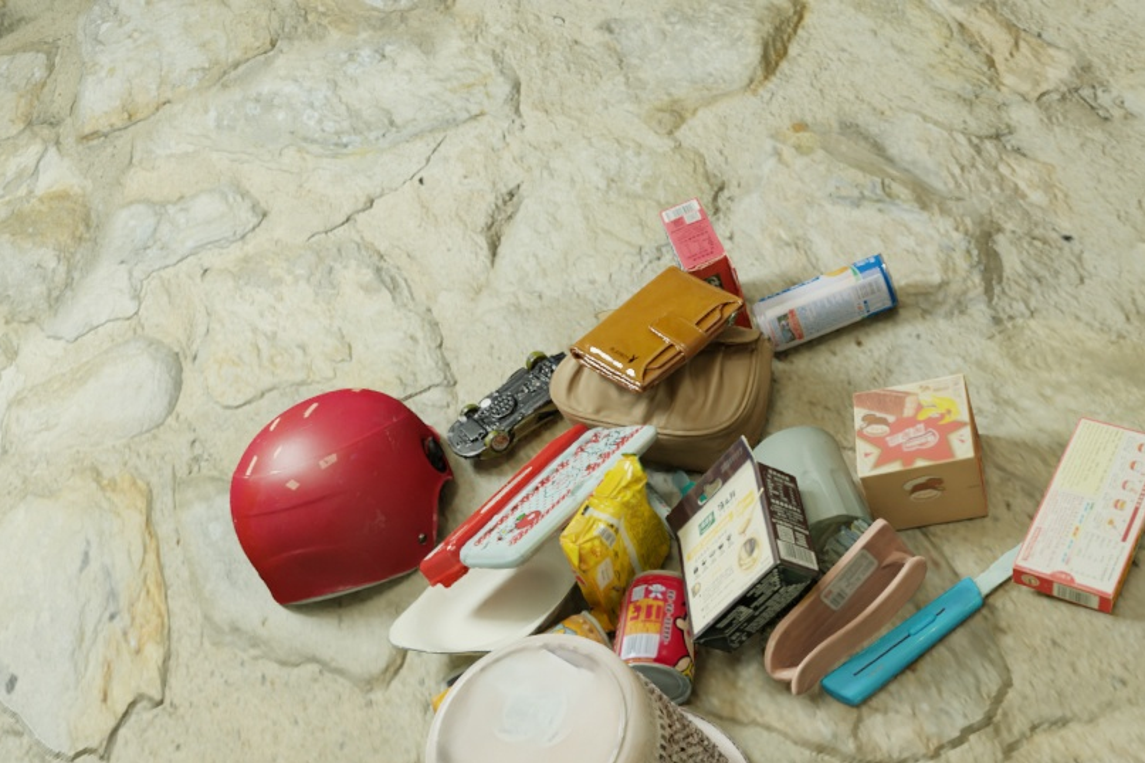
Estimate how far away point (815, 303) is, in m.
1.208
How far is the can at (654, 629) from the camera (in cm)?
104.5
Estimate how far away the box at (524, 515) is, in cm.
112.6
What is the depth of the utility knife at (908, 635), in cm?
100.0
